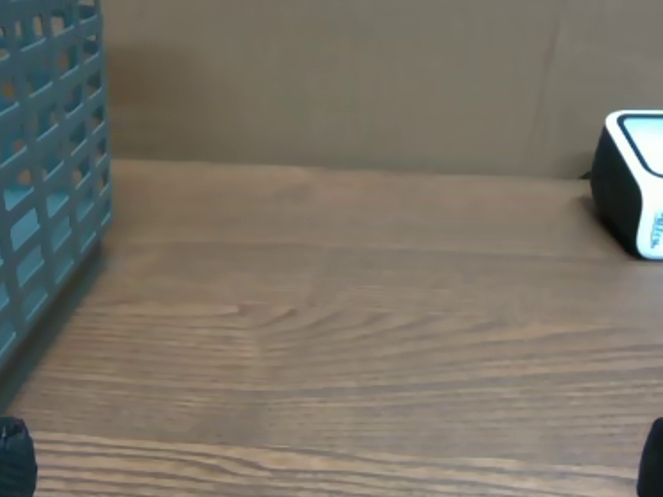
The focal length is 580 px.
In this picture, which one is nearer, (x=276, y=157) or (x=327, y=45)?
(x=327, y=45)

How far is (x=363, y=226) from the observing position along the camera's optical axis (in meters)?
0.51

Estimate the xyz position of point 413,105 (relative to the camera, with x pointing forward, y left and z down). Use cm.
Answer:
(59.1, -8.3, -14.6)

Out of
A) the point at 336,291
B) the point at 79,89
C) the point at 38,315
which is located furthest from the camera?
the point at 336,291

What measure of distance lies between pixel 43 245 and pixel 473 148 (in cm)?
43.6

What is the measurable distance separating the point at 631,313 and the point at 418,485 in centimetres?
22.3

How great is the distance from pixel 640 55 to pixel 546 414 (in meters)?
0.40

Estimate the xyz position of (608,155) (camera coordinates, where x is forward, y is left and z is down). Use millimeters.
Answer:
(504, -243, -82)

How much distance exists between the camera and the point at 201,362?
0.35 m

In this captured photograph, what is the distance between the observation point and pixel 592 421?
31.9cm

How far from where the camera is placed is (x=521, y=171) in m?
0.62

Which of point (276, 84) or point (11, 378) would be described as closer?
point (11, 378)

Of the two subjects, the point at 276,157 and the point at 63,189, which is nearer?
the point at 63,189

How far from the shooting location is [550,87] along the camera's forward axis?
57.1cm

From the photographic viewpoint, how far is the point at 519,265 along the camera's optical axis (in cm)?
46.1

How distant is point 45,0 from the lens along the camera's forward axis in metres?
0.29

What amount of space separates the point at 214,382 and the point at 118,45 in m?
0.41

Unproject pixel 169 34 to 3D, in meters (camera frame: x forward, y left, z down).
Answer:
(0.575, 0.162, -0.215)

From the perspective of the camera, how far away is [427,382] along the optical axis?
0.34 m

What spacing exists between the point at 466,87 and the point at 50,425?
46.9 centimetres

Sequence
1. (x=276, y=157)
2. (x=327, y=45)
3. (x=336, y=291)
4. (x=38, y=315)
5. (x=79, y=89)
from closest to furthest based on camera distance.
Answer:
1. (x=38, y=315)
2. (x=79, y=89)
3. (x=336, y=291)
4. (x=327, y=45)
5. (x=276, y=157)

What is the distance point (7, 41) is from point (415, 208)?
0.36 meters

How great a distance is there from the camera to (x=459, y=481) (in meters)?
0.28
